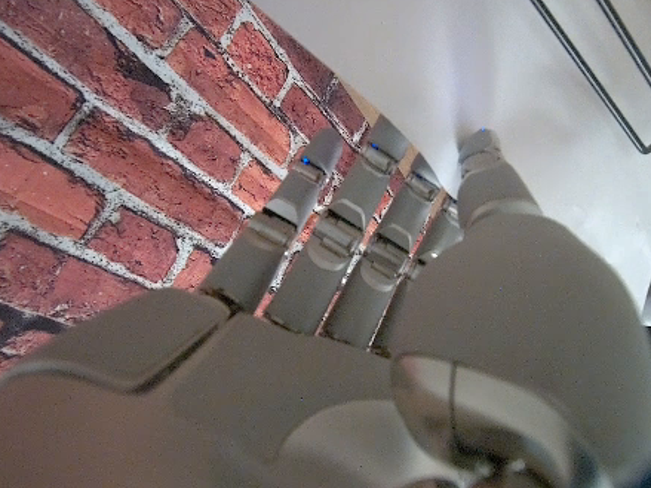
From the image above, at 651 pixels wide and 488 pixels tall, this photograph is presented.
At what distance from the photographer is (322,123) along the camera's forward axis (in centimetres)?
56.4

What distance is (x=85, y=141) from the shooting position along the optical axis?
1.293ft

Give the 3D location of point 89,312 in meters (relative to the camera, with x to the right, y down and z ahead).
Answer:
(-0.246, 0.069, 0.403)

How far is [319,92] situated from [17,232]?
1.311 feet

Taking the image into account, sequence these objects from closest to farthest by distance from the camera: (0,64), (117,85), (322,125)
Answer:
(0,64), (117,85), (322,125)

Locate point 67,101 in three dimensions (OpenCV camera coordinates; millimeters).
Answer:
(-251, -130, 386)

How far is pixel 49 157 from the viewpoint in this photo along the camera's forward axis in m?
0.38

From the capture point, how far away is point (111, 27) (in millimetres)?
399

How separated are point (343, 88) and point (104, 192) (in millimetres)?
375

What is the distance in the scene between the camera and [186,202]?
0.45 m

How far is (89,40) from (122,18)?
0.04 metres

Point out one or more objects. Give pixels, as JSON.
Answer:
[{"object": "white sheet", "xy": [555, 80]}]

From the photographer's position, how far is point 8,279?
14.38 inches

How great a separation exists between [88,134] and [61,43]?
0.08 m

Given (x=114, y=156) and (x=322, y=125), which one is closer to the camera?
(x=114, y=156)

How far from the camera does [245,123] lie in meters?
0.49

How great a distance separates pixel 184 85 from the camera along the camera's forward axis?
1.456 ft

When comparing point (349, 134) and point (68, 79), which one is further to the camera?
point (349, 134)
